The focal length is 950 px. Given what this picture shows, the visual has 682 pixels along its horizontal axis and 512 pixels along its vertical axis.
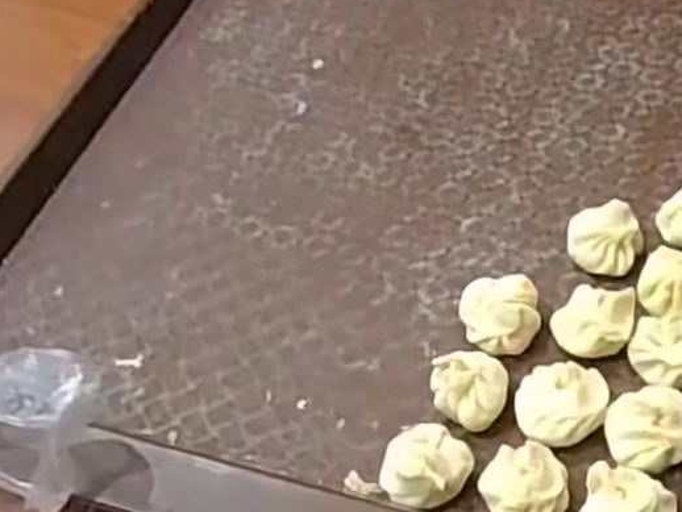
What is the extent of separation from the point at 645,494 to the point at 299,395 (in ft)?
0.424

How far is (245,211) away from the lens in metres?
0.411

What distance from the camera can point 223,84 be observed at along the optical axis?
18.46 inches

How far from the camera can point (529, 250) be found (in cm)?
38.5

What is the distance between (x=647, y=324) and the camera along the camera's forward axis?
0.342 meters

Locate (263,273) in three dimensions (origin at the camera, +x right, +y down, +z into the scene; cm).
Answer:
(-3.0, 0.7, 39.2)

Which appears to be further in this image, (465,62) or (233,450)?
(465,62)

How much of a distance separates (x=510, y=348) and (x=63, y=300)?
178 mm

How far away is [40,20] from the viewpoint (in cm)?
54.8

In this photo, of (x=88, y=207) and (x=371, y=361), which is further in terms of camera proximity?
(x=88, y=207)

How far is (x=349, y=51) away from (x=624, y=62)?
0.441 ft

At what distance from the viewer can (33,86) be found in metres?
0.512

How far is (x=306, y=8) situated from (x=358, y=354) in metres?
0.220

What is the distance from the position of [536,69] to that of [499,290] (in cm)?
15.1

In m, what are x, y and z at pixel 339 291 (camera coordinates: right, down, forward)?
(0.000, 0.014, 0.381)

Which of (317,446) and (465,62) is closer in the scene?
(317,446)

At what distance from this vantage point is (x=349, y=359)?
1.174 ft

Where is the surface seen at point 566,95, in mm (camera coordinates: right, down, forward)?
(107, -75, 443)

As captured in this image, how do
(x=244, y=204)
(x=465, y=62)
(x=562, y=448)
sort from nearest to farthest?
(x=562, y=448) < (x=244, y=204) < (x=465, y=62)

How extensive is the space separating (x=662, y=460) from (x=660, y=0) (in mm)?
275

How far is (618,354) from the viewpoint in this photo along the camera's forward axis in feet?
1.127

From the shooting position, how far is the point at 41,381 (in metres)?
0.295

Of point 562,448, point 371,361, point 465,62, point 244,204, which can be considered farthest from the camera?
point 465,62
